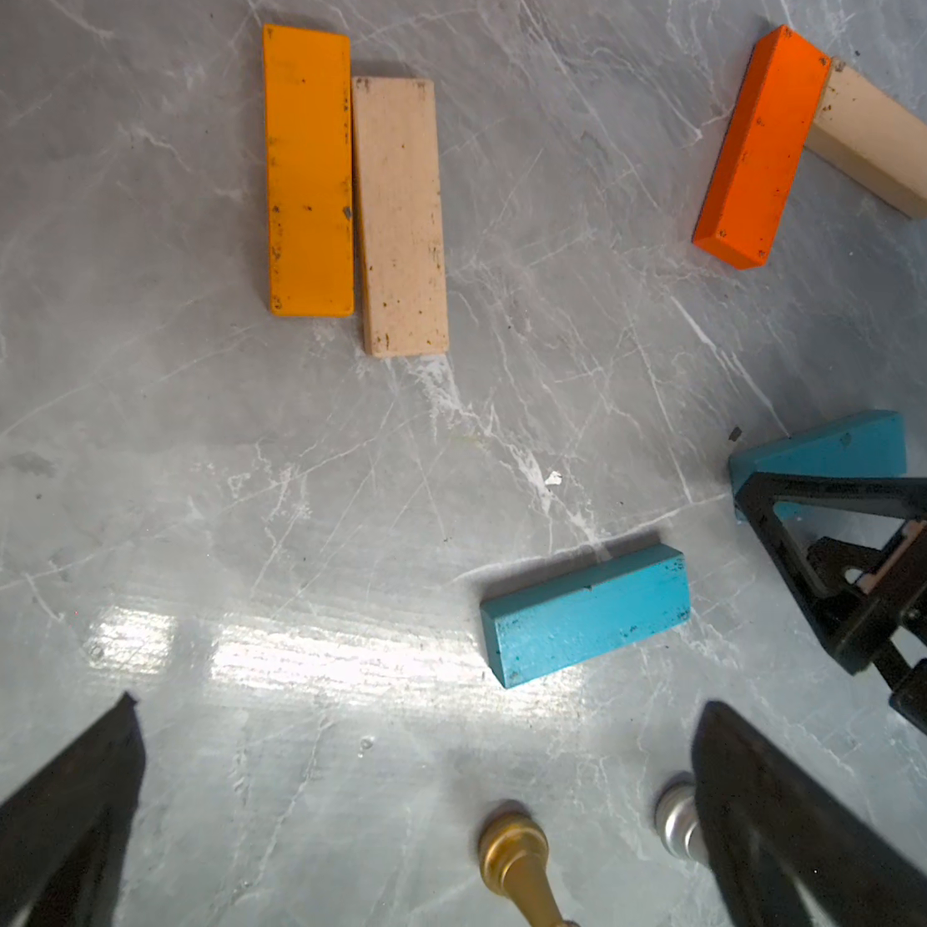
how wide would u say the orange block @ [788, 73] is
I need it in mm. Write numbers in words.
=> thirty-three millimetres
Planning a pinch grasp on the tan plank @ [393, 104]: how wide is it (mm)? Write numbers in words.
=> twenty-nine millimetres
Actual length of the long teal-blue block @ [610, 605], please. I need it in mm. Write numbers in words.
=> ninety-two millimetres
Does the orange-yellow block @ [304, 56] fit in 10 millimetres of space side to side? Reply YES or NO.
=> NO
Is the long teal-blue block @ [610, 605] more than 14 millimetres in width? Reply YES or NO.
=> YES
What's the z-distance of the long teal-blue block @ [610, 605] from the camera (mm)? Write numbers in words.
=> two hundred thirty-two millimetres
